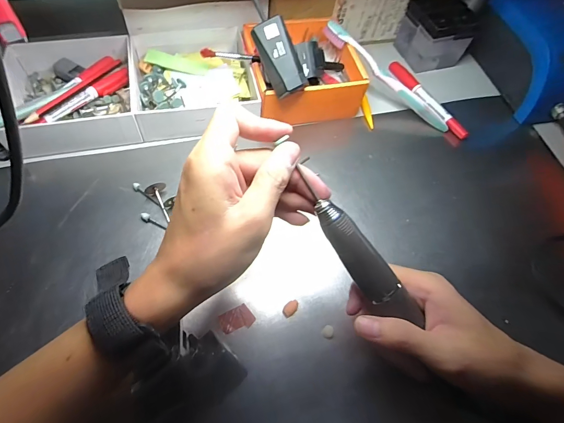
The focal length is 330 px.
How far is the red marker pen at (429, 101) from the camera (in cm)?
41.1
